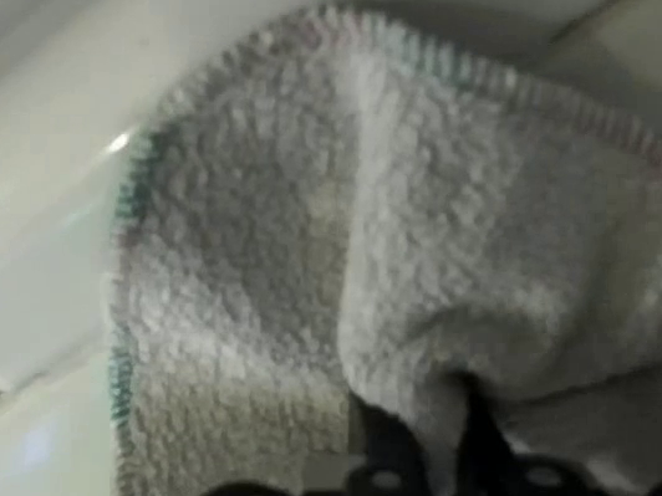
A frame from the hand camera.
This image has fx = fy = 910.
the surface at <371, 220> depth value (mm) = 142
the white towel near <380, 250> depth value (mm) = 143
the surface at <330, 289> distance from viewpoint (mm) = 154
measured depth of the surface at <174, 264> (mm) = 147
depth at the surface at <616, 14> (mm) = 140
